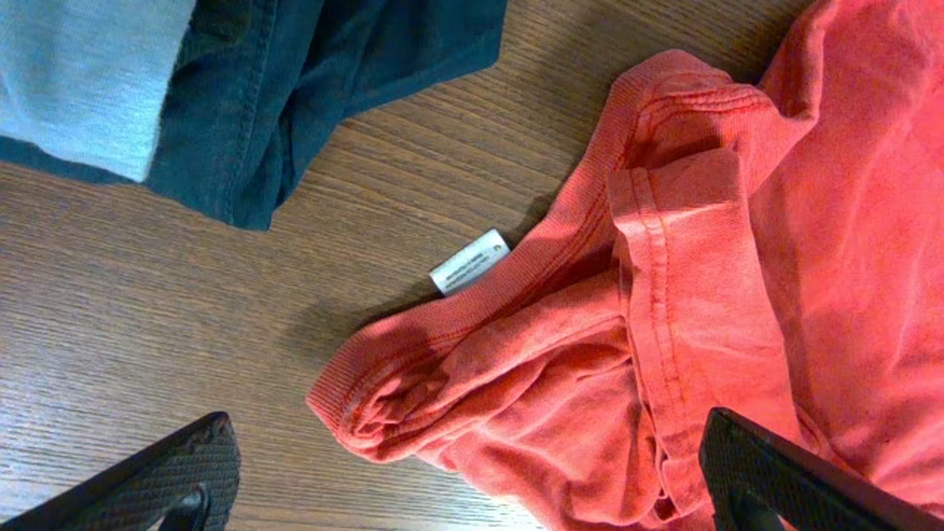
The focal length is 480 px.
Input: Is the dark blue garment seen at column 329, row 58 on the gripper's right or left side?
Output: left
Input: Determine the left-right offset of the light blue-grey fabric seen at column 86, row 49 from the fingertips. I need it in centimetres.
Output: left 7.9 centimetres
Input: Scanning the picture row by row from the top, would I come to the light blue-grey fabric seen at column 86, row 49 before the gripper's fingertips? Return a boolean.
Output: true
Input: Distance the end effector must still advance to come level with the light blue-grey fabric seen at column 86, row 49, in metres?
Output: 0.037 metres
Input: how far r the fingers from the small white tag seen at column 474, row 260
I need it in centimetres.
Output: 11.1 centimetres
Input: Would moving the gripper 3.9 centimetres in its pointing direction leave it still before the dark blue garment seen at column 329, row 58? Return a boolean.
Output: true
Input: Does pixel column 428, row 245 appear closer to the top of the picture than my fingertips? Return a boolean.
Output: true
